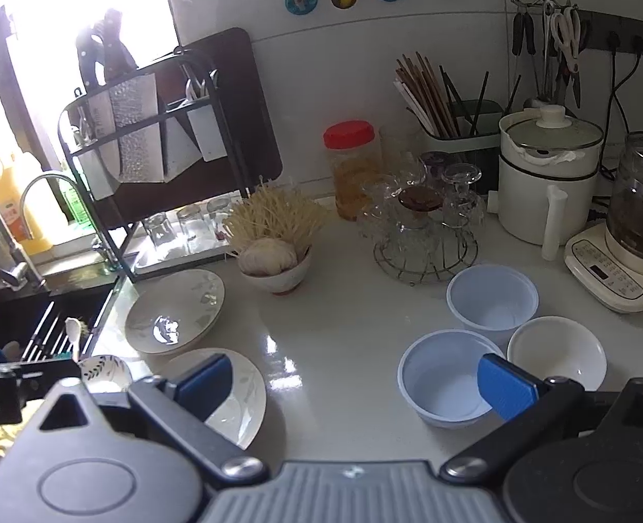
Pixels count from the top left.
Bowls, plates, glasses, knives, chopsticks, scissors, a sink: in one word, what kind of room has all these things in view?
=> Kitchen
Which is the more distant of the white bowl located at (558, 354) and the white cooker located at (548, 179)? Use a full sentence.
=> Between the white bowl located at (558, 354) and the white cooker located at (548, 179), the object deeper in the scene is the white cooker.
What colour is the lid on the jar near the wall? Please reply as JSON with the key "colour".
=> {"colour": "red"}
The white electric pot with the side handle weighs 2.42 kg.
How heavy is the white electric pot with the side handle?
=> 2.42 kg
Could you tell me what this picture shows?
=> A robot gripper's view of a kitchen counter beside a sink, with bowls, plates, a rack of upside-down glasses, a knife rack and a white electric pot.
